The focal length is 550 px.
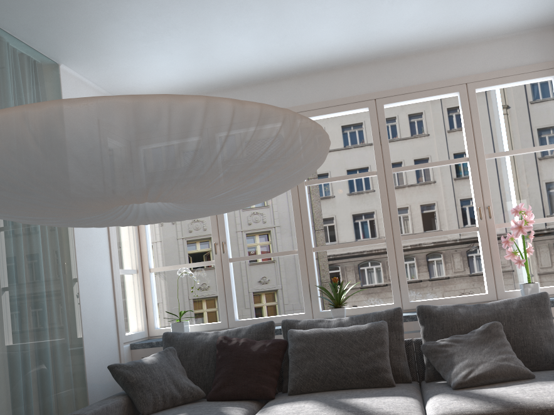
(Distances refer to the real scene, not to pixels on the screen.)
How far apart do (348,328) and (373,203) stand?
56.6 m

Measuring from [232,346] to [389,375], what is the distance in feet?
3.40

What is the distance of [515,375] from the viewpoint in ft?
9.70

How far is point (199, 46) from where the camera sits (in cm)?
386

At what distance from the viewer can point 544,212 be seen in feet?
161

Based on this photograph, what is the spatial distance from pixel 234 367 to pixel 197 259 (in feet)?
202

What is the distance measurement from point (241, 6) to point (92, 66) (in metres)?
1.24

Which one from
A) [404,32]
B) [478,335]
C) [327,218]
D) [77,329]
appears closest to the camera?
[478,335]

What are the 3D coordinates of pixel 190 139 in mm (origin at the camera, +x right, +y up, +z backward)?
(-240, 188, -1568)

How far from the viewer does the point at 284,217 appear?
203 ft

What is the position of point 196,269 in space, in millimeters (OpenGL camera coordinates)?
(-9329, -7221, -63983)

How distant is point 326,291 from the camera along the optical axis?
13.1 feet

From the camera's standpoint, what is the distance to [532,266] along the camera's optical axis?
4920 cm

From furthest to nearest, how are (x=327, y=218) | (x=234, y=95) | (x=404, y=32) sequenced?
(x=327, y=218)
(x=234, y=95)
(x=404, y=32)

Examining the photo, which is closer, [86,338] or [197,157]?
[197,157]

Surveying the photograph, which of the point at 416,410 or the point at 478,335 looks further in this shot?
the point at 478,335

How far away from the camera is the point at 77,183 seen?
5.41ft

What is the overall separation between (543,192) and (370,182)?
1732 cm

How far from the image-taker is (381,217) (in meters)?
58.8

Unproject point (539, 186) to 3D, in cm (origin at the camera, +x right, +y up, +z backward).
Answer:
(2374, 190, -4964)

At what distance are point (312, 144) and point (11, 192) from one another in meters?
0.96

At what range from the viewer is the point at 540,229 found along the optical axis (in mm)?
49235

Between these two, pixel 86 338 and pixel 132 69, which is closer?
pixel 86 338
